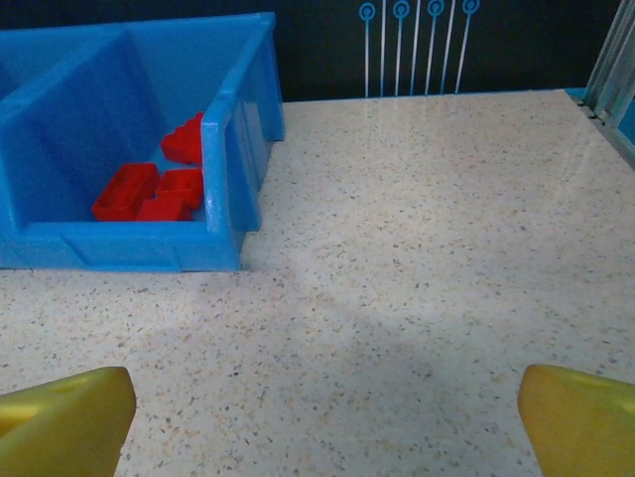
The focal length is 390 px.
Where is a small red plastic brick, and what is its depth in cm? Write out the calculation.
Position in the image: (171, 209)
Edges: (141, 209), (189, 209)
Apparent span = 189 − 141 = 48 px
True span ≈ 3.4 cm
Depth = focal length × true span / apparent span = 390 × 3.4 / 48 = 27.6 cm
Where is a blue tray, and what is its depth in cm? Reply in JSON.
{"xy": [93, 94], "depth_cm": 31.1}
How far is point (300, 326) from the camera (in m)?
0.251
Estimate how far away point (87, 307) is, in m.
0.275
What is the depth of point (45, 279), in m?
0.296
